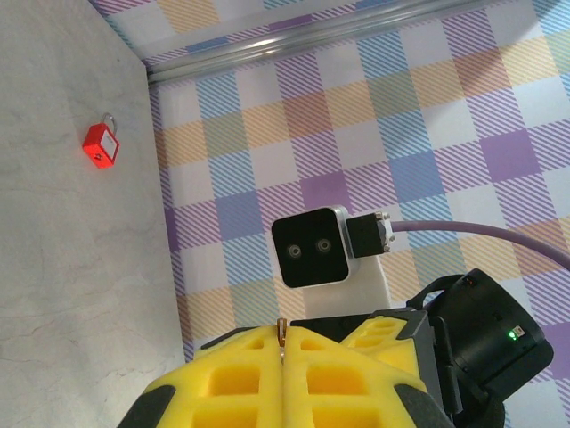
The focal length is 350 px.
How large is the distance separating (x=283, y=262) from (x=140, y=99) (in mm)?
552

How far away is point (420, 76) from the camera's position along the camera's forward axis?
70.0cm

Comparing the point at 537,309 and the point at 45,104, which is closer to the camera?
the point at 45,104

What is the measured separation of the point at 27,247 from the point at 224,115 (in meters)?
0.502

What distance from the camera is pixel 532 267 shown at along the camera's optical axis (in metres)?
0.619

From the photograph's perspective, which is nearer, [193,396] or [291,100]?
[193,396]

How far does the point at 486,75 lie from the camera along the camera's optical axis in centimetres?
68.3

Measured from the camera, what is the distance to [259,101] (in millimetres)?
735

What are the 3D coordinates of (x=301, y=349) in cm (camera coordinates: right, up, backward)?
(0.5, -3.0, -7.7)

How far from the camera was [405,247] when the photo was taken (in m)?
0.652

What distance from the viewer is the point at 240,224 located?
2.292 feet

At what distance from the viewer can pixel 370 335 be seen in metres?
0.132

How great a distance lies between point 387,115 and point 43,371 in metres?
0.668

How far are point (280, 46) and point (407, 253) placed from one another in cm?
49.0

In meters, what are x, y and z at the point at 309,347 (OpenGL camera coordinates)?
(0.007, -0.030, -0.080)

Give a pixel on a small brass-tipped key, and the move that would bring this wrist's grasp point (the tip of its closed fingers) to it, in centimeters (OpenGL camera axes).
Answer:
(281, 331), offset (0.0, 0.7, 0.7)

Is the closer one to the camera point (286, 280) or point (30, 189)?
point (286, 280)

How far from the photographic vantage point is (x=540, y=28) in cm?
68.5
